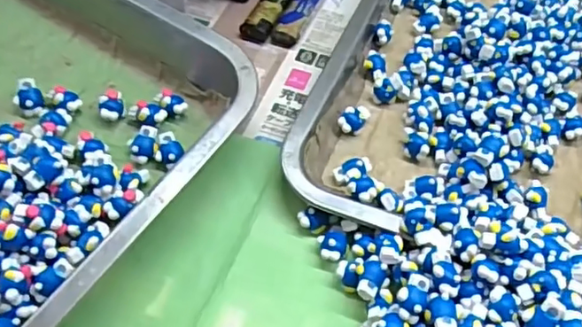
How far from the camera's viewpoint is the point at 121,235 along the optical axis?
28.0cm

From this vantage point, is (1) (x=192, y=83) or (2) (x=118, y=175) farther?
(1) (x=192, y=83)

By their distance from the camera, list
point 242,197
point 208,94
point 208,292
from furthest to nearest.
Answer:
point 208,94 > point 242,197 > point 208,292

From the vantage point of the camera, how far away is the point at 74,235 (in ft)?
1.008

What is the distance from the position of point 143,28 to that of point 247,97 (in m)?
0.088

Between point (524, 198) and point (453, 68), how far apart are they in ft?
0.349

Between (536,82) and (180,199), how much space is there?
229 mm

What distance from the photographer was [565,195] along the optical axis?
0.338 m

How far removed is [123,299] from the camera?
0.305 metres

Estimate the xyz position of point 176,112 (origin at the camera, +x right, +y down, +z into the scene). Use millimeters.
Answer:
(-69, -31, 362)

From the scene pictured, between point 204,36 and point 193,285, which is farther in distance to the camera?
point 204,36

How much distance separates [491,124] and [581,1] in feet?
0.526

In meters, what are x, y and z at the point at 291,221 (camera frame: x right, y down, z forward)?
(0.000, 0.032, 0.329)

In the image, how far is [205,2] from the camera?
1.435 ft

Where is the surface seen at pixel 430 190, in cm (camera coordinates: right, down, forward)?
(7.9, 1.5, 32.9)

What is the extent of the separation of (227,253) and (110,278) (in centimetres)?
6.1

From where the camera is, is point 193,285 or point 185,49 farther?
point 185,49

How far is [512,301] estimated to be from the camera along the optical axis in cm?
26.7

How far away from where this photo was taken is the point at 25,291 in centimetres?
28.7

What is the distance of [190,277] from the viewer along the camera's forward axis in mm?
309

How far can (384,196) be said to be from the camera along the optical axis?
12.44 inches

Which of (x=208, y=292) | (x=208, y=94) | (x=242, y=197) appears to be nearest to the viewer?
(x=208, y=292)
